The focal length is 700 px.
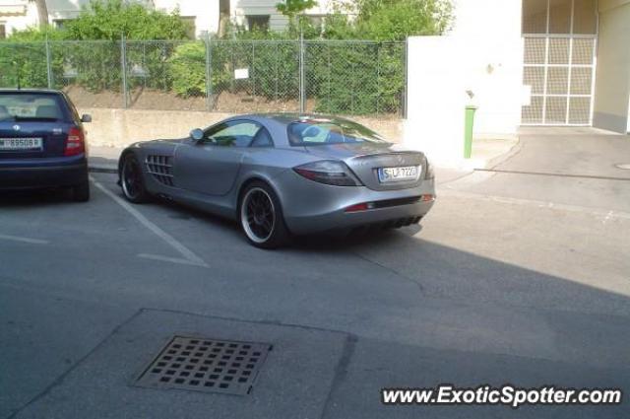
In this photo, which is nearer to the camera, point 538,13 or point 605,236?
point 605,236

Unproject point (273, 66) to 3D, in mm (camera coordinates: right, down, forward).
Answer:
(-961, -3277, 15961)

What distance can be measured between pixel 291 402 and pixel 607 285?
361cm

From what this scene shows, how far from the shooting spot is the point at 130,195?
960 centimetres

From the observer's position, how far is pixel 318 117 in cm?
789

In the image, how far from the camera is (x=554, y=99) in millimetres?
20922

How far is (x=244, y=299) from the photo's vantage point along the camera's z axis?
18.1 ft

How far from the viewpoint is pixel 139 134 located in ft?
54.6

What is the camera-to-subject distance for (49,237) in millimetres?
7566

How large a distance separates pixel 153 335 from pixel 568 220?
19.9 feet

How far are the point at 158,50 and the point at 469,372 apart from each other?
1466 centimetres

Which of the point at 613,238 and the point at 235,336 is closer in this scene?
the point at 235,336

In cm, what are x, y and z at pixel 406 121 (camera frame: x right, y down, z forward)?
(191, -183, 1455)

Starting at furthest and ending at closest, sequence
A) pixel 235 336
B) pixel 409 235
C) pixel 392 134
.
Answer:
pixel 392 134 > pixel 409 235 > pixel 235 336

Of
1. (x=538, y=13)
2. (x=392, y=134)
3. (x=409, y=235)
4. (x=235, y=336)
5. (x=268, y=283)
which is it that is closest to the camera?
(x=235, y=336)

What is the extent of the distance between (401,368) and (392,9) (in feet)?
39.7

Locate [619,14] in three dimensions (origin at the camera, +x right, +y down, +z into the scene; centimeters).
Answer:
(835, -534, 1906)

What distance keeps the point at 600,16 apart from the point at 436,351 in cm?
1889

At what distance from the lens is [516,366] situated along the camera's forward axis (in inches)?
170

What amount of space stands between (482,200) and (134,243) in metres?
5.23

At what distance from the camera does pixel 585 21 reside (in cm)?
2081

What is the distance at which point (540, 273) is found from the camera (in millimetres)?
6465

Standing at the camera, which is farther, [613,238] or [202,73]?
[202,73]
